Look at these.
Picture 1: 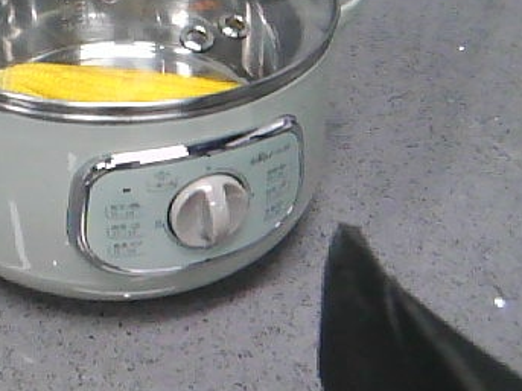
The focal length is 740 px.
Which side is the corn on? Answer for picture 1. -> left
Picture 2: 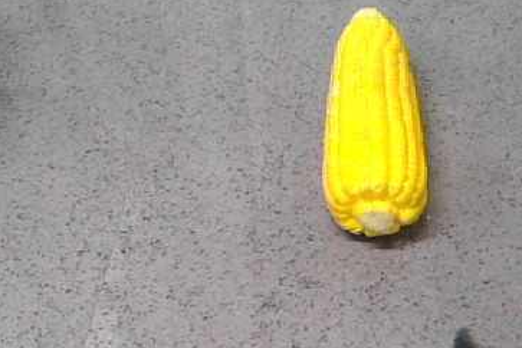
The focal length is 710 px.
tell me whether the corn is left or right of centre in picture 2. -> right
